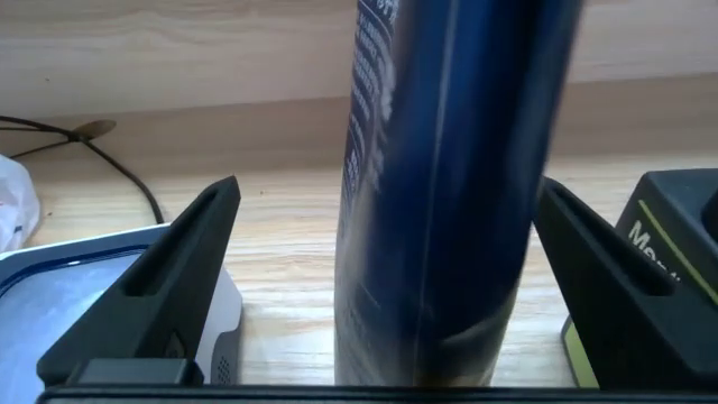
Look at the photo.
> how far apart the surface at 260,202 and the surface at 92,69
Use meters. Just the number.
0.283
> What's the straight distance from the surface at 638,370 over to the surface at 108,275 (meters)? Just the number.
0.180
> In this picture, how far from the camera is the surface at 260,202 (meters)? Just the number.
0.285
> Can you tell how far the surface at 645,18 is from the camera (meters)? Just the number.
0.334
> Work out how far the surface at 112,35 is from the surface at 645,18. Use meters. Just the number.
0.520
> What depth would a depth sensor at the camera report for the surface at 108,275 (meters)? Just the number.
0.154
